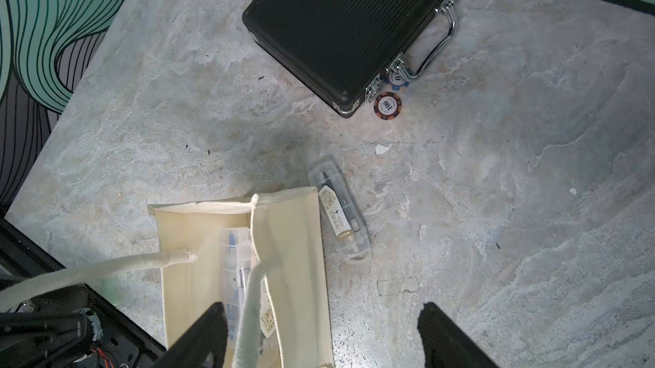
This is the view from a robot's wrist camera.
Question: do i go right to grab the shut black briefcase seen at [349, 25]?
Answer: yes

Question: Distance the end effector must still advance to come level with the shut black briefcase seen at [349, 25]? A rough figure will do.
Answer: about 12 inches

